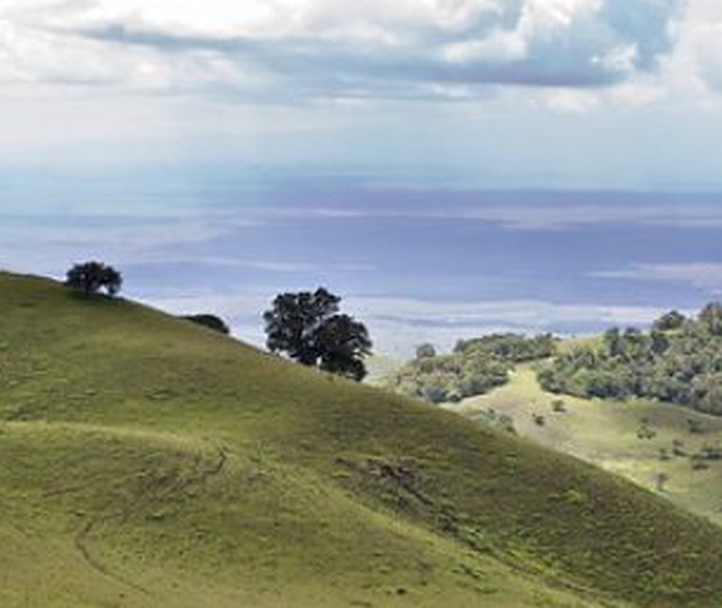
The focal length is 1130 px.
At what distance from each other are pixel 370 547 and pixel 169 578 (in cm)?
1423

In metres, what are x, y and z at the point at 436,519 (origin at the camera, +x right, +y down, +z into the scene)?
(5.23, 14.87, 77.83)

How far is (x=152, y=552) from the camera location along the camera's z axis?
193 feet

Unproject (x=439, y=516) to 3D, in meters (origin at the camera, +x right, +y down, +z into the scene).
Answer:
(5.42, 14.79, 78.26)

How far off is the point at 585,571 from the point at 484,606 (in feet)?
58.8

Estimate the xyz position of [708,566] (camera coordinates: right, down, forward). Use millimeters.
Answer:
(24462, 18567, 79412)

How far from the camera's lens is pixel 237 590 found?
54800 mm

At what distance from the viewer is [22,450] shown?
70029mm

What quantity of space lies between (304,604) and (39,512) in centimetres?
1718

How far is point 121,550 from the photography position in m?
58.3

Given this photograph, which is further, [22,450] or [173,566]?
[22,450]

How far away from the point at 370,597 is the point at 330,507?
12739mm

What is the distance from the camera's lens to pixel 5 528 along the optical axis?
57645mm

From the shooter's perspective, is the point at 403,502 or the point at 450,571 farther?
the point at 403,502

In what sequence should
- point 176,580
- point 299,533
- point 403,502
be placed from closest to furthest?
point 176,580
point 299,533
point 403,502

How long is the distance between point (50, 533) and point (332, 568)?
579 inches

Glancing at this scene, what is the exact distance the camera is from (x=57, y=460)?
2731 inches

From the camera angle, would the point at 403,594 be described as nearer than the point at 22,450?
Yes

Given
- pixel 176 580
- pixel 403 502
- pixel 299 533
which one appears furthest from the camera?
pixel 403 502

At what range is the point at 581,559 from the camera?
76732 mm

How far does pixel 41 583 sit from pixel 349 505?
2704 centimetres

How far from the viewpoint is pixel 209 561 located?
58.8 meters

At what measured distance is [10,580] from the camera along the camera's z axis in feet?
157
